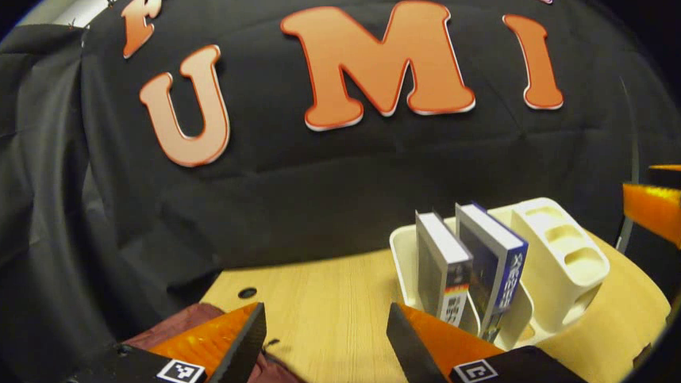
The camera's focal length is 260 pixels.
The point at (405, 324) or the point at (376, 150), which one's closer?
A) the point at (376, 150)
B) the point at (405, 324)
B) the point at (405, 324)
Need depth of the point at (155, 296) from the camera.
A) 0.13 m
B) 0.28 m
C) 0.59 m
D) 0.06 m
C) 0.59 m
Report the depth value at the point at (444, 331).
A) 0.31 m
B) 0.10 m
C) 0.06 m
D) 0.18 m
B) 0.10 m
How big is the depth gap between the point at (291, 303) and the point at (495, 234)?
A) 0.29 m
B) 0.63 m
A) 0.29 m
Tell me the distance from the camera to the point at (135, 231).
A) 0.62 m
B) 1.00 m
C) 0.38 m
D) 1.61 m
A) 0.62 m
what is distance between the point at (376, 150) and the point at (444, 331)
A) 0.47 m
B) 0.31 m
A) 0.47 m
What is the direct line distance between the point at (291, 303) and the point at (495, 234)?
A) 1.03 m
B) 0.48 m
B) 0.48 m
